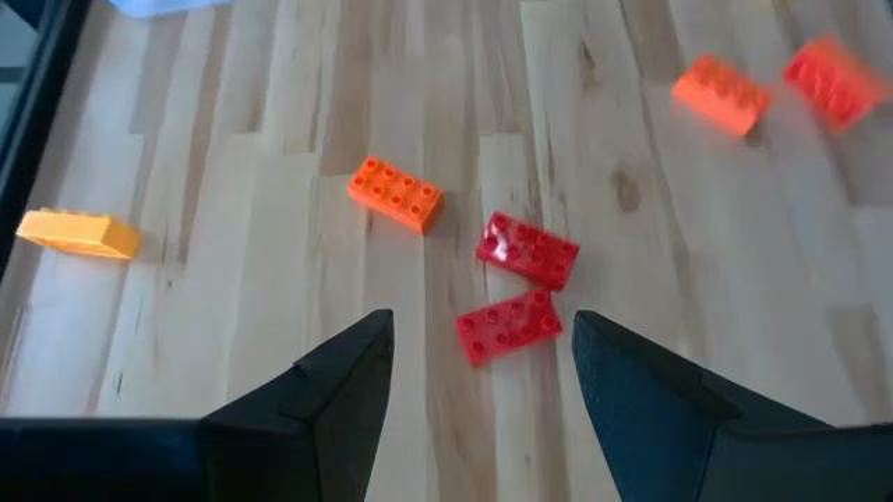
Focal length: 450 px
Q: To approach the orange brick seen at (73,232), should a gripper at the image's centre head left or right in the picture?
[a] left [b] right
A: [a]
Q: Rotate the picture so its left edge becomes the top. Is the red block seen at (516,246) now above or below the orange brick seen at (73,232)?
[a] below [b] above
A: [a]
